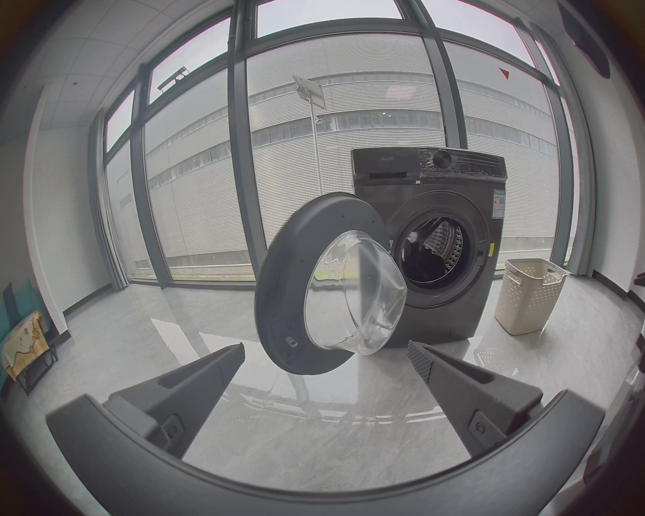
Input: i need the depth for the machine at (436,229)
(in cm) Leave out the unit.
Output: 56.1
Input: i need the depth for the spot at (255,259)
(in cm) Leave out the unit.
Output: 125.3
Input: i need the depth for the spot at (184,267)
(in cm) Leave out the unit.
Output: 160.1
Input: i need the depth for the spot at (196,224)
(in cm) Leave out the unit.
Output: 139.7
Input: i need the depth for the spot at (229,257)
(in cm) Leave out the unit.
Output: 146.2
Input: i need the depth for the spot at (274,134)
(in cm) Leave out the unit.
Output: 105.7
